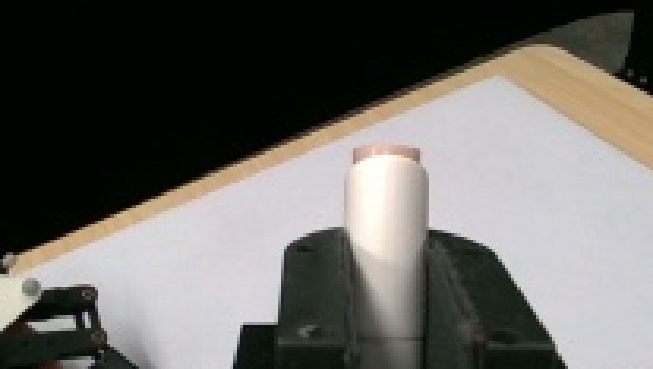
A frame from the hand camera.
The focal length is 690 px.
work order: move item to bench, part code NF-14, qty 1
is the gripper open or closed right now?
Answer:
it's closed around the object between its jaws.
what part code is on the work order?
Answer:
it's NF-14
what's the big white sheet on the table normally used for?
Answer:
a sheet like that is normally used for writing or drawing on, or for covering a surface.
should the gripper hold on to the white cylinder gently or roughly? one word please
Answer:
gently
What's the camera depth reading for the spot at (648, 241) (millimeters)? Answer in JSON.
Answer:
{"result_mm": 380}
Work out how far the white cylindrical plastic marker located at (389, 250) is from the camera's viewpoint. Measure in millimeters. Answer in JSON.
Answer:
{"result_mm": 93}
